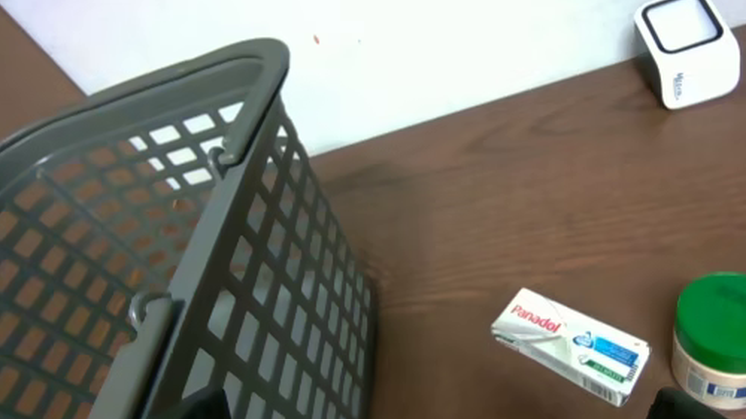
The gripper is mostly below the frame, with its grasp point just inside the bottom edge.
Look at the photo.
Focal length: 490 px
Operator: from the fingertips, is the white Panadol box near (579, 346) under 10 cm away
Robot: no
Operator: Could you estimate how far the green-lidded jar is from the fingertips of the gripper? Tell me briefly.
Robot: It measures 28.4 cm.
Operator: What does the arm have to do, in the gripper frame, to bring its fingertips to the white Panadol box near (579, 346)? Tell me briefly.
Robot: You'd move 11.2 cm right, 17.3 cm down and 24.0 cm forward.
